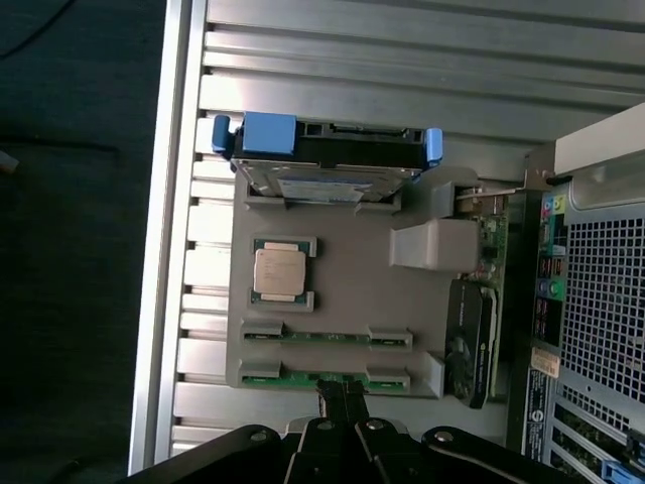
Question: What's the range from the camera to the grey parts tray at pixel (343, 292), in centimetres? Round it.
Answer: 35 cm

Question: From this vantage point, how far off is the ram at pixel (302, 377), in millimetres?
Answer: 340 mm

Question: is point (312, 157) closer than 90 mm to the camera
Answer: No

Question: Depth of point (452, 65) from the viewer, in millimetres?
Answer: 368 mm

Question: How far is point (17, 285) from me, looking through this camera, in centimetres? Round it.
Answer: 119 cm

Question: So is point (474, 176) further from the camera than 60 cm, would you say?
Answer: No

